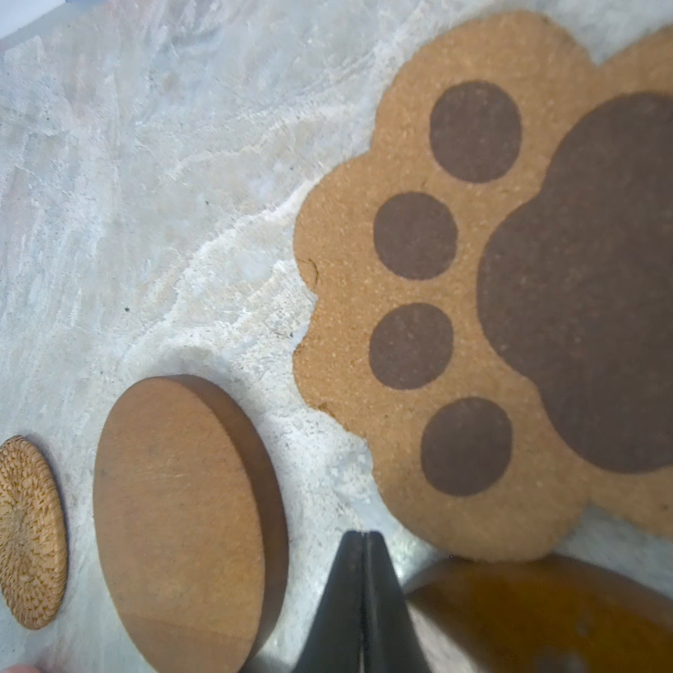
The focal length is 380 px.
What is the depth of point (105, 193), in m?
0.19
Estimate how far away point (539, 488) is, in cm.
8.2
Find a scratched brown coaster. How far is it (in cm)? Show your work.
Location: (598, 258)
Edge pixels: (596, 66), (609, 510)
Size in pixels = √((609 - 596)² + (510 - 66)²) = 444 px
True size ≈ 8.4 cm
Depth = focal length · true size / size in pixels = 380 · 8.4 / 444 = 7.2 cm
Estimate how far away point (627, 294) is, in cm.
7.3
